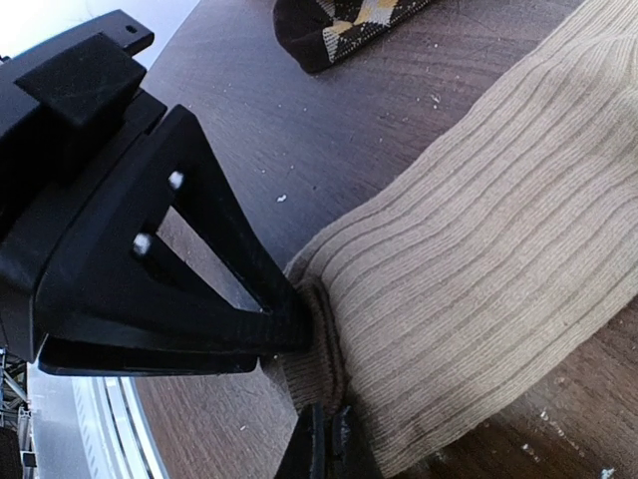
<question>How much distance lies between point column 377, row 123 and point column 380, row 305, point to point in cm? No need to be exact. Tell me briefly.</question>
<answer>It comes to 7 centimeters.</answer>
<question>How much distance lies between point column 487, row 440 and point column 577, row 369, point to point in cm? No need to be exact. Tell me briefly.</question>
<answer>It comes to 3 centimeters.</answer>
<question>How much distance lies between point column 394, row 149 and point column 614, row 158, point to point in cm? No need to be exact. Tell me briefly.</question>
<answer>It comes to 7 centimeters.</answer>
